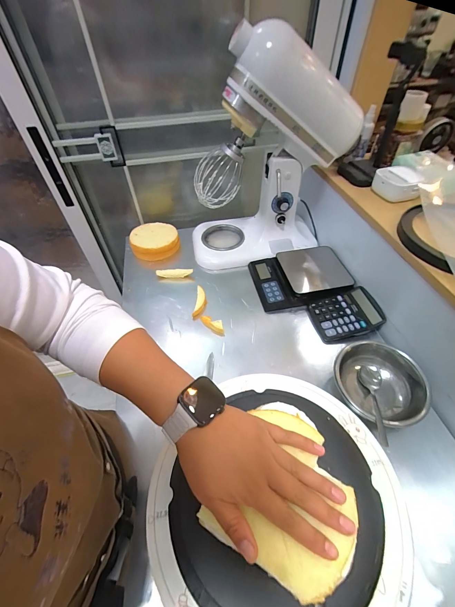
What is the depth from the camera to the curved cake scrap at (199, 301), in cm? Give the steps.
Edge pixels: (201, 286), (194, 320)
Physical span across the line of sight ≈ 8.7 cm
Span in pixels = √((201 - 194)² + (320 - 286)²) = 35 px
Focal length ≈ 270 px
Depth = focal length · physical span / span in pixels = 270 · 8.7 / 35 = 67.1 cm
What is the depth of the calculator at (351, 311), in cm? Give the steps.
Edge pixels: (314, 328), (378, 304)
Physical span across the line of sight ≈ 16.0 cm
Span in pixels = √((378 - 314)² + (328 - 304)²) = 68 px
Depth = focal length · physical span / span in pixels = 270 · 16.0 / 68 = 63.5 cm
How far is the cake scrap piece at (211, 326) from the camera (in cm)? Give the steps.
Edge pixels: (199, 319), (223, 328)
Physical span across the line of sight ≈ 6.1 cm
Span in pixels = √((223 - 199)² + (328 - 319)²) = 26 px
Depth = focal length · physical span / span in pixels = 270 · 6.1 / 26 = 63.3 cm
